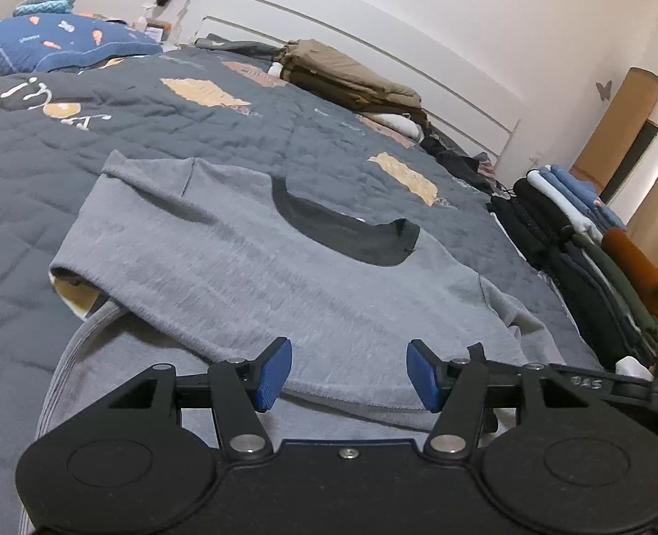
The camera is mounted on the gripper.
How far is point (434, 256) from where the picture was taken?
18.2 in

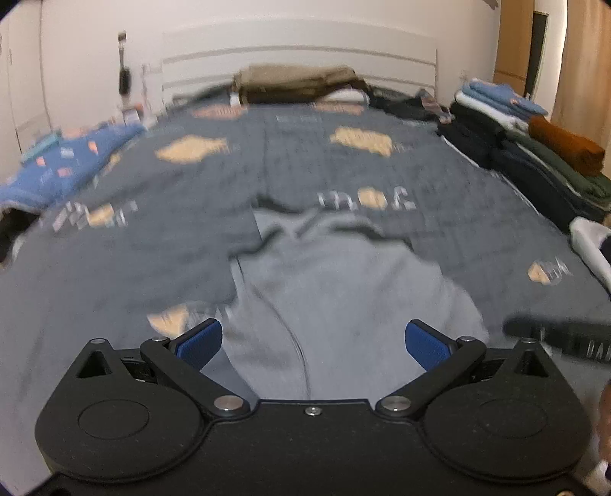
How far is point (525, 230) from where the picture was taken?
19.3 in

